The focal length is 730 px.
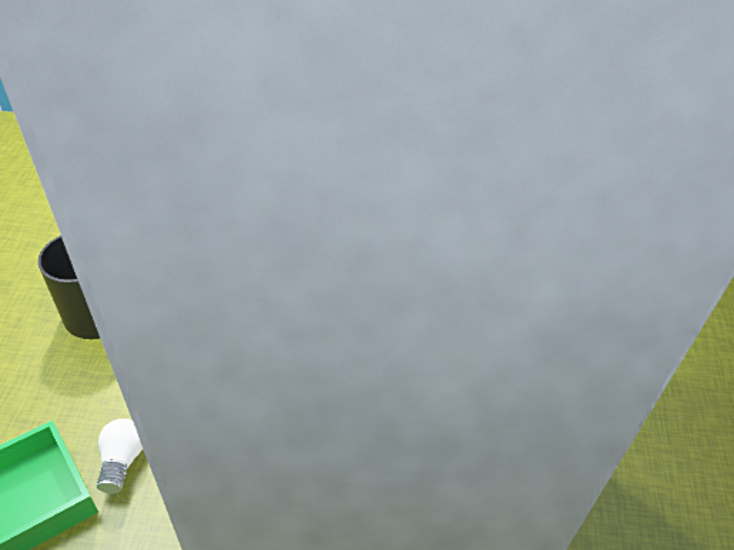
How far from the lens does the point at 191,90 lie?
230mm

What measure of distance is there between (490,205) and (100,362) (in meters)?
0.72

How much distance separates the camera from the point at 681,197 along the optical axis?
0.27 m

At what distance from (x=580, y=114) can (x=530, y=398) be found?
175 millimetres

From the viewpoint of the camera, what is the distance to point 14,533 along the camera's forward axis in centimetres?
69.7

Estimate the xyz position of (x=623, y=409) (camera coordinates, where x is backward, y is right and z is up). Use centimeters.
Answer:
(-38.7, 14.0, -7.3)

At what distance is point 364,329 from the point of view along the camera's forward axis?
0.32 meters

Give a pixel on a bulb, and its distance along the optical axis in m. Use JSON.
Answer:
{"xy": [117, 453], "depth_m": 0.757}

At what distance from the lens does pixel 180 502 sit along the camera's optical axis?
0.43m

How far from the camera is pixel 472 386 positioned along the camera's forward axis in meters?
0.36

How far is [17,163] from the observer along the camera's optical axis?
112.2cm

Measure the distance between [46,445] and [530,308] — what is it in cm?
65.4

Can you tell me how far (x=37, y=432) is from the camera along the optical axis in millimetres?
773

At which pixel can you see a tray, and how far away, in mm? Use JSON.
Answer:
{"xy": [24, 492], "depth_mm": 761}

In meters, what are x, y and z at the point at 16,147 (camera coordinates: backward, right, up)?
(-1.147, -0.535, 0.195)
